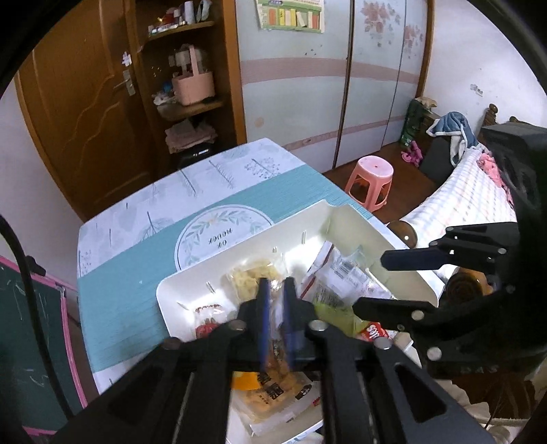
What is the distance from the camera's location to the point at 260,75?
2.522 feet

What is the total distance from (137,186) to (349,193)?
1562mm

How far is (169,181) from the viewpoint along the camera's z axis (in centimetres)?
51.5

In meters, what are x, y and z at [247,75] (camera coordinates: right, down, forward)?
(-0.107, -0.689, 0.739)

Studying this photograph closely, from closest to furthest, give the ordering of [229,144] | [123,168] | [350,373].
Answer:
[350,373] < [229,144] < [123,168]

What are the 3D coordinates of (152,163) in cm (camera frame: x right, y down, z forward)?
(-89.5, -51.4, 134.1)

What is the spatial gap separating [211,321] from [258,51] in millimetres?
1000

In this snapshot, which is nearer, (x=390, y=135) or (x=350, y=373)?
(x=350, y=373)

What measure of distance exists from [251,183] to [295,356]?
17.95 inches

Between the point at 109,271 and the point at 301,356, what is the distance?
45.3cm

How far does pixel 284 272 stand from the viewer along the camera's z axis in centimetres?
33.1

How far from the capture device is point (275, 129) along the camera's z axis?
104.6cm

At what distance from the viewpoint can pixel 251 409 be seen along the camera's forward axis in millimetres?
179

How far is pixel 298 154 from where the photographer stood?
4.195ft

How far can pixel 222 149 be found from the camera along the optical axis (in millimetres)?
1146

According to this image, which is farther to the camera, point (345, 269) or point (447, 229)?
point (345, 269)

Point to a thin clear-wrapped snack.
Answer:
(278,345)

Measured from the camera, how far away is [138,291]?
320 millimetres
